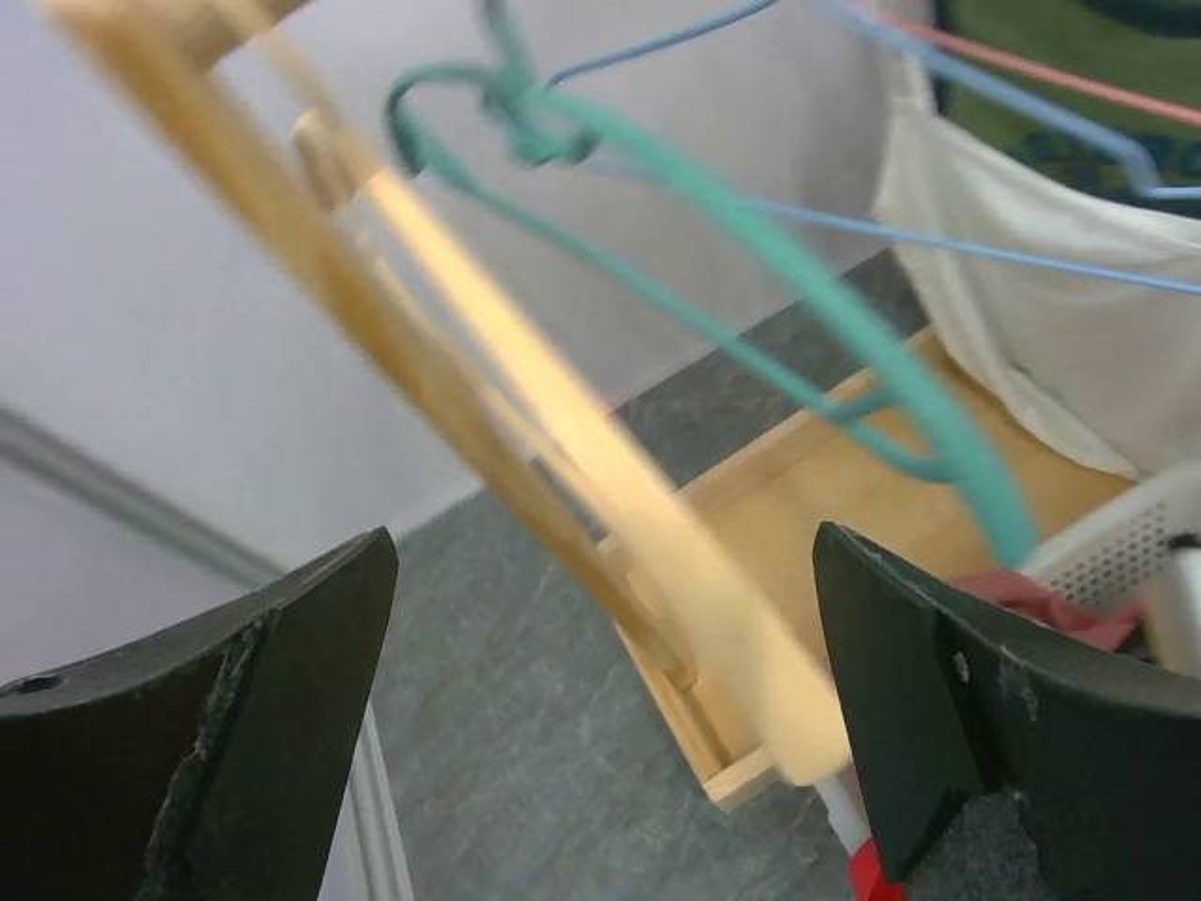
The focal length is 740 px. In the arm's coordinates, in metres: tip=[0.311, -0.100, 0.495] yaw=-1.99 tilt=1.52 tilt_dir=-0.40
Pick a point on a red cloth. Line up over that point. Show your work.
Red cloth: pixel (1016, 592)
Where the gripper would land: (696, 666)
Gap right in the picture ≈ 0.138 m
Gap up in the picture ≈ 0.124 m
Picture right, in the arm's axes = (cos(yaw), sin(yaw)) = (cos(-1.99), sin(-1.99)) = (-0.407, -0.913)
Picture up, in the arm's axes = (-sin(yaw), cos(yaw)) = (0.913, -0.407)
Move = gap right × picture right + gap up × picture up = 0.138 × (-0.407, -0.913) + 0.124 × (0.913, -0.407) = (0.057, -0.176) m
Goal = tip + move = (0.311, -0.100) + (0.057, -0.176) = (0.368, -0.276) m
Length of the move = √(0.057² + (-0.176)²) = 0.185 m
Lined up already (within 0.02 m)? 0.185 ≥ 0.02, so no
